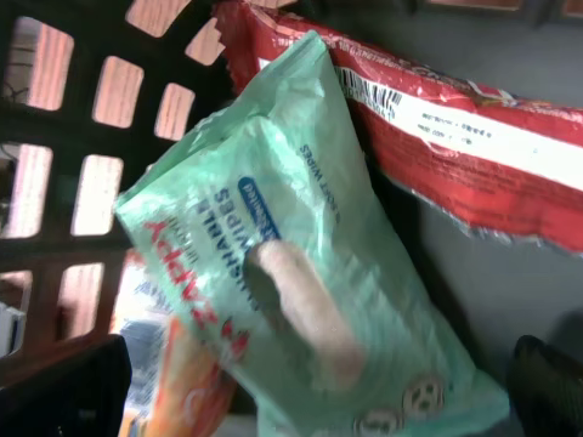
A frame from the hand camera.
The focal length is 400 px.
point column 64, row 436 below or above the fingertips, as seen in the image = below
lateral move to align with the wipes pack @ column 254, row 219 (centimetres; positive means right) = -1.5
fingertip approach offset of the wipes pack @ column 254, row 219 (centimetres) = 2.1
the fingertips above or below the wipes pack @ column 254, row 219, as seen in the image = below
